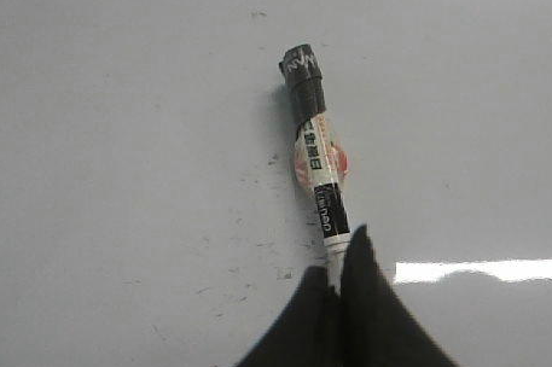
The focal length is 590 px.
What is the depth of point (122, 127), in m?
0.352
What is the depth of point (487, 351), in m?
0.318
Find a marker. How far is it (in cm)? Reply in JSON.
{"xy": [321, 159], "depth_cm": 31.7}
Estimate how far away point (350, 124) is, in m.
0.349
